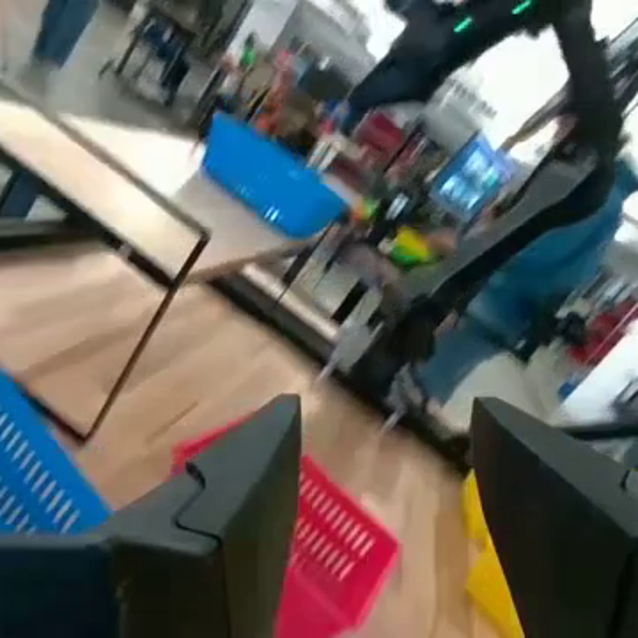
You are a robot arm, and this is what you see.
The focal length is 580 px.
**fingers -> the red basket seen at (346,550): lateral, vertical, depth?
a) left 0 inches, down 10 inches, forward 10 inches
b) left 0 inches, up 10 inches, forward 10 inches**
a

